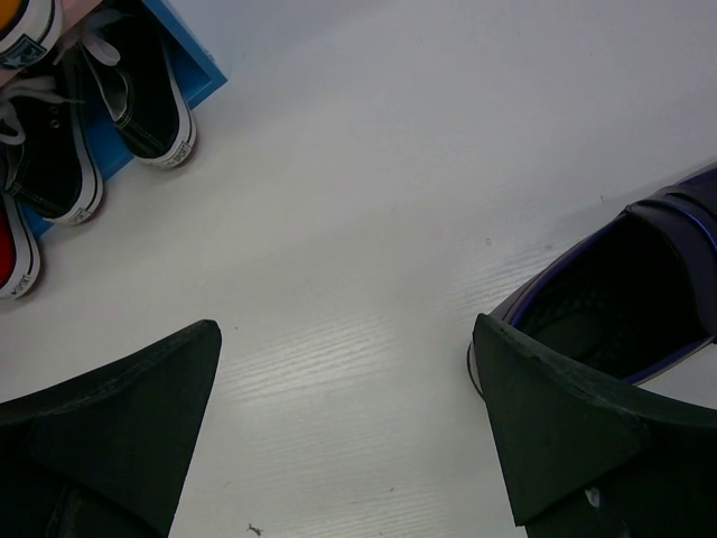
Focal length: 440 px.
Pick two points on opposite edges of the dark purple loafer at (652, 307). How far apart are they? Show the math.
Physical size ≈ 8.2 cm
Edges: (597, 232), (688, 355)
Size in the image = √((688 − 597)² + (355 − 232)²) = 153 px
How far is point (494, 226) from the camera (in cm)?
35.2
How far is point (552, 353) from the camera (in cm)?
10.7
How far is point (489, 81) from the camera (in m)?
0.381
